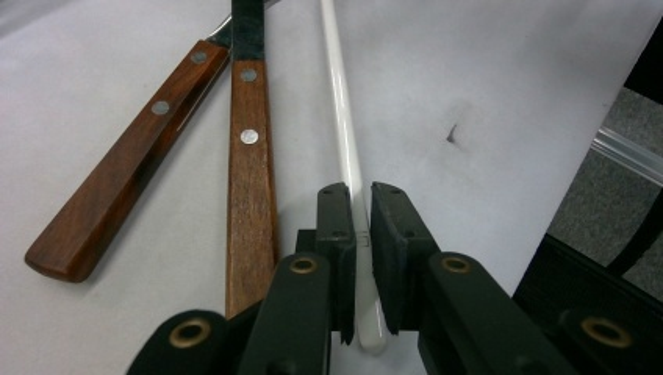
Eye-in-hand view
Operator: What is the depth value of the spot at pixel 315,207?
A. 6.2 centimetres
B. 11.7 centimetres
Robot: B.
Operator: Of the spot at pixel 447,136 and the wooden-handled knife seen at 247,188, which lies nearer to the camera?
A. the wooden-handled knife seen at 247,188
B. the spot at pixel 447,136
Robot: A.
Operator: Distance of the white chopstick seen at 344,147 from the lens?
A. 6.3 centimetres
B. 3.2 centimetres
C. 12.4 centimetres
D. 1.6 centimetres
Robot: C.
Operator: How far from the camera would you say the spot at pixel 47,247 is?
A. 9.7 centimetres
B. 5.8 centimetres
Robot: A.
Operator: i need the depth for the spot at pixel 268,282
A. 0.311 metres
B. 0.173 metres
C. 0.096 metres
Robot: C.
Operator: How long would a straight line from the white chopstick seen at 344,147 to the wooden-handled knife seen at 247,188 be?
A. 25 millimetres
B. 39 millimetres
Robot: B.
